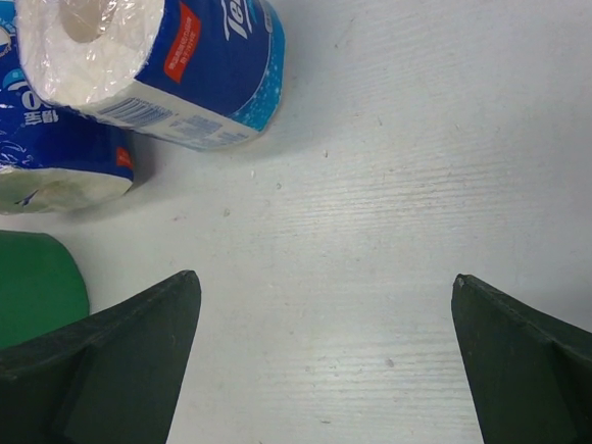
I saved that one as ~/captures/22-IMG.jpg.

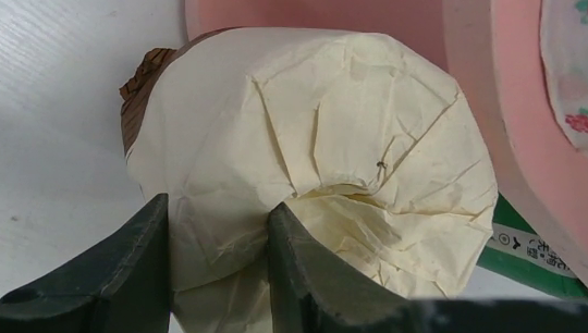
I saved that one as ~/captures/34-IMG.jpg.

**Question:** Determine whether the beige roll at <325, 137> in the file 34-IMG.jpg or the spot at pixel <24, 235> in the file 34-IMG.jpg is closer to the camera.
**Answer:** beige roll at <325, 137> in the file 34-IMG.jpg

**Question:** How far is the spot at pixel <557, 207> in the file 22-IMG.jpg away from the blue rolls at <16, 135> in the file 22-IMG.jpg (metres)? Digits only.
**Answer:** 0.300

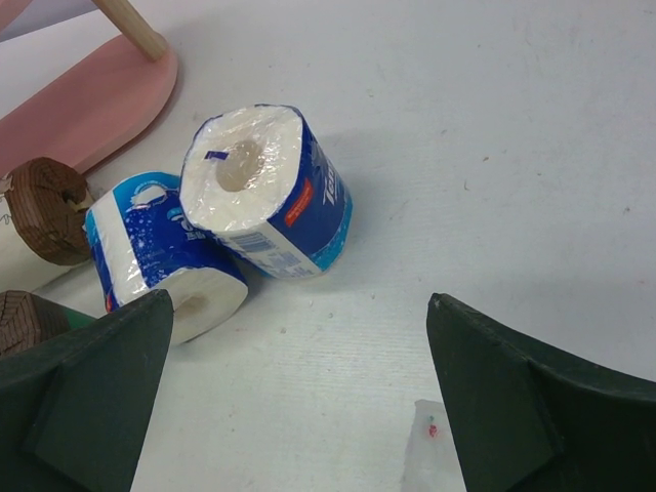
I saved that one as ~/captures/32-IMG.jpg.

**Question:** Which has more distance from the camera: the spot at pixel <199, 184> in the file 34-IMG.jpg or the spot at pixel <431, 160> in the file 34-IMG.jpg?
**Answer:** spot at pixel <431, 160> in the file 34-IMG.jpg

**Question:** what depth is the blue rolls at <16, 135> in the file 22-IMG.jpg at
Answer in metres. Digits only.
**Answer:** 0.265

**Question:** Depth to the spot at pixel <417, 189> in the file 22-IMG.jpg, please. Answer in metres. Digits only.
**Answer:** 0.251

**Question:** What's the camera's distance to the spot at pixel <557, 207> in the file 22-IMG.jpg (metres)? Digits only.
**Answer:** 0.217

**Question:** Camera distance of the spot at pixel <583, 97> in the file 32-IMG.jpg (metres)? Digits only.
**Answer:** 0.363

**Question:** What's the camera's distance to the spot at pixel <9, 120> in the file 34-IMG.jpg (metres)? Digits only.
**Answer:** 0.226

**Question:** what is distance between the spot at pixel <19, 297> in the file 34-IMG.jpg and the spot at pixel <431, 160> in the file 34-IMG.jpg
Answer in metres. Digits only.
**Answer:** 0.123

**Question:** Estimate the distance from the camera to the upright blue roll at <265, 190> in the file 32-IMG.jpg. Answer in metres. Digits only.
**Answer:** 0.296

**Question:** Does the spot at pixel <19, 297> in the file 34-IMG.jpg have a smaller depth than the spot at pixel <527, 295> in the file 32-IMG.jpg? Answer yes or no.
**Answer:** Yes.

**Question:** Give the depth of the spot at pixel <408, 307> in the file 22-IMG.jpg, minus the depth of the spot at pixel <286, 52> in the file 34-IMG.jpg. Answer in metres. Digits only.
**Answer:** 0.119

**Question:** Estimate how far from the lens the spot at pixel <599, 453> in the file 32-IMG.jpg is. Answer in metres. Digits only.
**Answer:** 0.064

